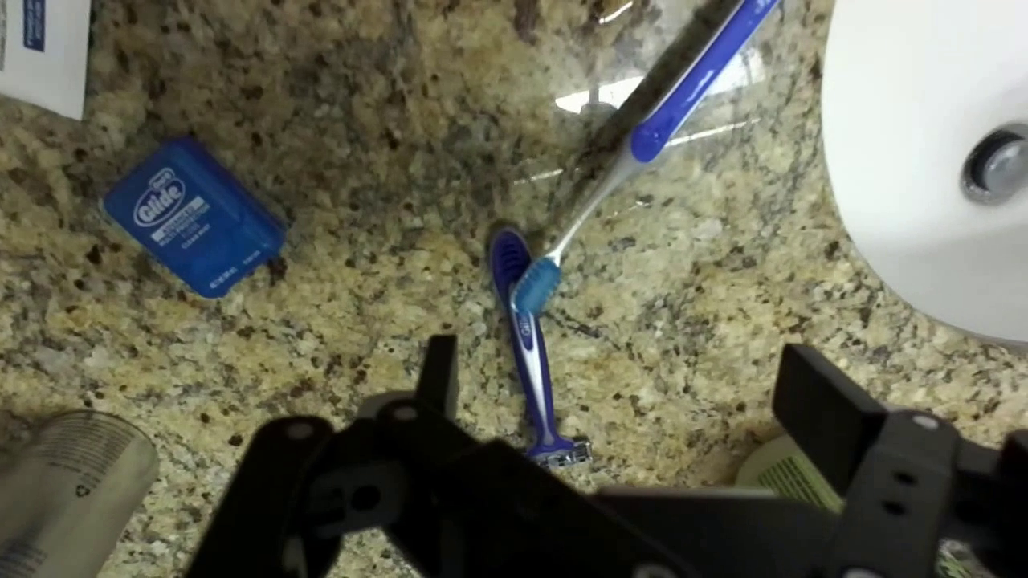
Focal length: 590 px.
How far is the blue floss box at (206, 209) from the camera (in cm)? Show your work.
Real size ≈ 4.1 cm
Edges: (157, 260), (236, 179)
Size in the image = sqrt((236 - 157)^2 + (260 - 179)^2) = 113 px
Distance = focal length * real size / size in the image = 590 * 4.1 / 113 = 21.4 cm
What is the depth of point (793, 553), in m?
0.084
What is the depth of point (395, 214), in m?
0.228
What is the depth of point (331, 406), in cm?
26.8
